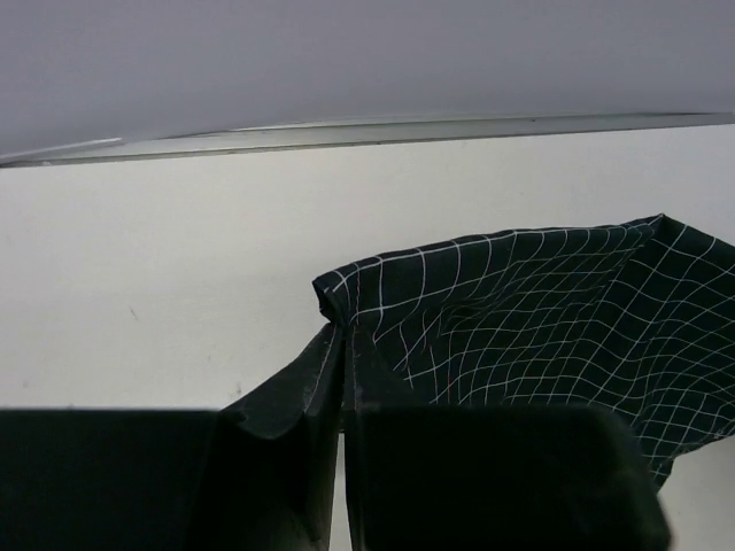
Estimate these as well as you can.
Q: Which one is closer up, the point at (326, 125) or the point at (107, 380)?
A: the point at (107, 380)
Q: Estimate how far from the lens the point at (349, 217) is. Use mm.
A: about 513 millimetres
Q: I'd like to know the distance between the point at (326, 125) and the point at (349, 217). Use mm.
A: about 136 millimetres
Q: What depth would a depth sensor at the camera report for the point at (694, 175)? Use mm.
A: about 609 millimetres
